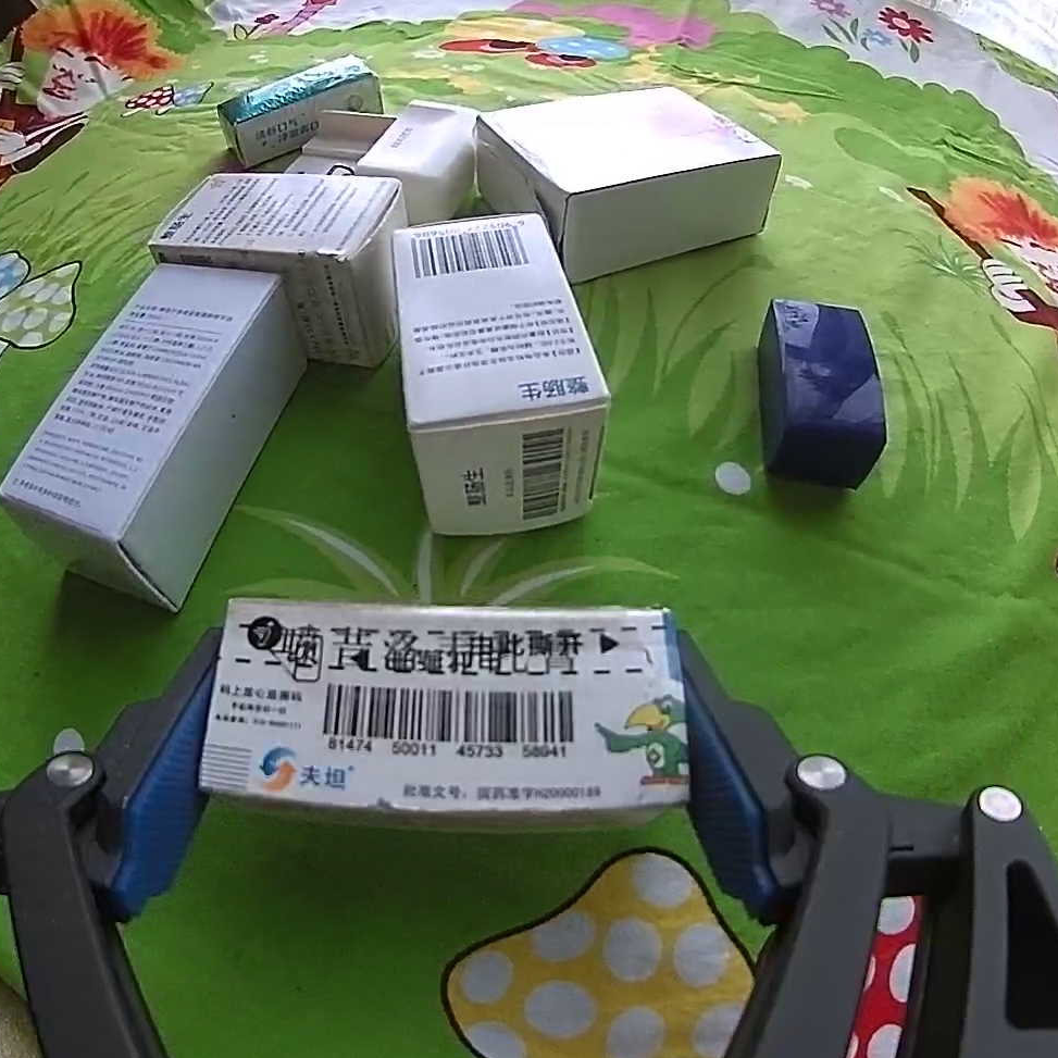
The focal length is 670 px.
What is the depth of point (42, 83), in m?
0.345
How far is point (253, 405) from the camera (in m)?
0.166
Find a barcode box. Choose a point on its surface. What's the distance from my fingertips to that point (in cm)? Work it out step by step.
Where the fingertips would meet: at (453, 642), depth ~ 12.9 cm
Barcode box: at (506, 393), depth ~ 12.8 cm
Forward = object depth - fingertip depth = 12.8 - 12.9 = -0.1 cm
Right of the fingertips ~ 1.0 cm
Down from the fingertips ~ -4.9 cm
Total distance = sqrt(forward**2 + right**2 + down**2) = sqrt((-0.1)**2 + 1.0**2 + (-4.9)**2) = 5.0 cm
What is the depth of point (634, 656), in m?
0.097
